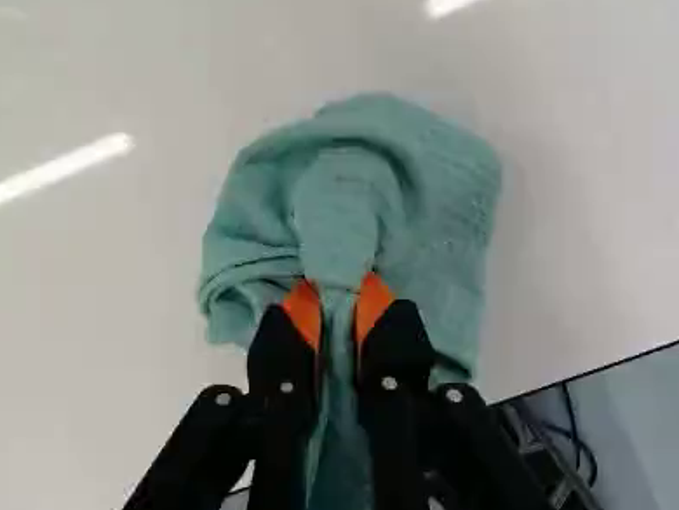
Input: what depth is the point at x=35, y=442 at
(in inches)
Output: I'd estimate 11.4 inches.
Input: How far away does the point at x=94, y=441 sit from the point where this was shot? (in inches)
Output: It's 11.2 inches away.
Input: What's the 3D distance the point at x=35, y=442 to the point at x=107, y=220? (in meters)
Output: The distance is about 0.161 meters.
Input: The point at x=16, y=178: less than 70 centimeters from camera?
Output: yes
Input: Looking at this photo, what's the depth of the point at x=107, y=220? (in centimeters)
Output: Approximately 27.3 centimeters.
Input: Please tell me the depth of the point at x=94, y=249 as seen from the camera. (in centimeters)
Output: It's roughly 27.6 centimeters from the lens.
